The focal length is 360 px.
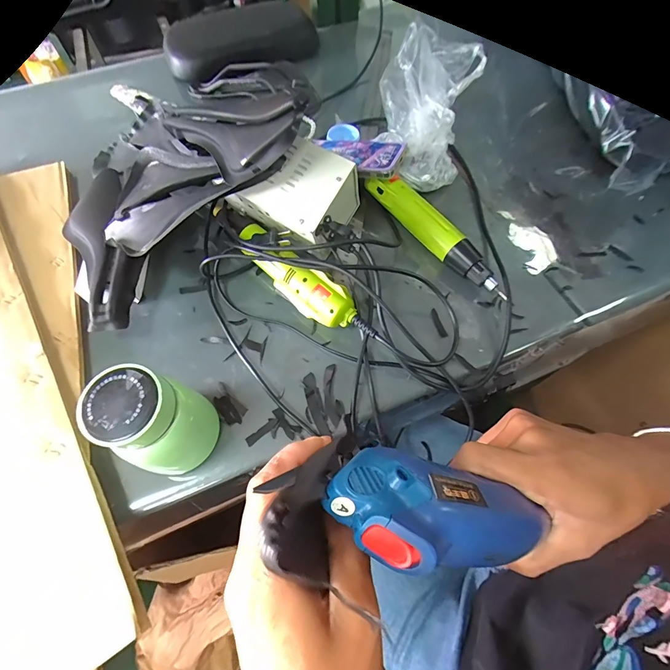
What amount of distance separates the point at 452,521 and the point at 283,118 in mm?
372

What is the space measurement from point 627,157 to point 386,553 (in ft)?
2.111

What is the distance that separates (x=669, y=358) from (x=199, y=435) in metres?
0.789

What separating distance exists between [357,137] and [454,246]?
24.6 cm

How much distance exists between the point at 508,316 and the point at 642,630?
0.943ft

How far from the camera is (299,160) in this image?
40.6 centimetres

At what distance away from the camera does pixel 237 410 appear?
38.9 cm

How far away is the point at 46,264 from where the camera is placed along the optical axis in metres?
0.465

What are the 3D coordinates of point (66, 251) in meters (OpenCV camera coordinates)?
(-0.353, -0.110, 0.473)

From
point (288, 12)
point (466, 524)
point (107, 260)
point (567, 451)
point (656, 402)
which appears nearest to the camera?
point (466, 524)

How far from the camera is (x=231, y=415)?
386 millimetres

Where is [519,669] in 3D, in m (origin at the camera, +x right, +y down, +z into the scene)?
(0.159, 0.288, 0.310)

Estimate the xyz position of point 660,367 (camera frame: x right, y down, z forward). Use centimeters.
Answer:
(59.6, 5.9, 66.1)

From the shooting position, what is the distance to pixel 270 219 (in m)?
0.432

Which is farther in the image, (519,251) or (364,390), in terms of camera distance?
(519,251)

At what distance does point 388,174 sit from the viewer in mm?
462

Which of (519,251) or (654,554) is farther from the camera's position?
(519,251)

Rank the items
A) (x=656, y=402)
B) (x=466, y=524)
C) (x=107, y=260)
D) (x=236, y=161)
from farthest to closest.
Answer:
(x=656, y=402) > (x=107, y=260) > (x=236, y=161) > (x=466, y=524)

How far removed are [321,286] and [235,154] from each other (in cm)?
16.8

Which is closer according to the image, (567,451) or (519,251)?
(567,451)

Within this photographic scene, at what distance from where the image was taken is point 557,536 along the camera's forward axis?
0.647 ft

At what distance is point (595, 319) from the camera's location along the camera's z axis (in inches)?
17.75

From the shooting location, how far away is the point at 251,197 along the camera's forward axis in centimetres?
40.8
